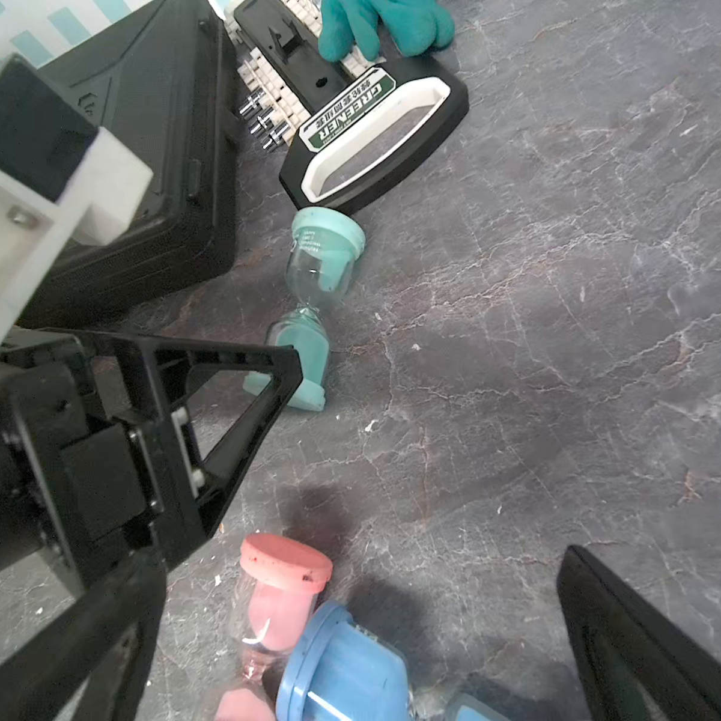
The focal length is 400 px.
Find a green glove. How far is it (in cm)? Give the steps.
Position in the image: (419, 23)
Endpoints: (321, 30), (453, 30)
Span in the image = 453 − 321 = 132 px
Physical span ≈ 9.7 cm
Distance from the camera = focal length × physical span ÷ span in the image = 400 × 9.7 ÷ 132 = 29.4 cm
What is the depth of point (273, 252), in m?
0.28
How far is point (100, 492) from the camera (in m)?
0.12
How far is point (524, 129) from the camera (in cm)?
24.5
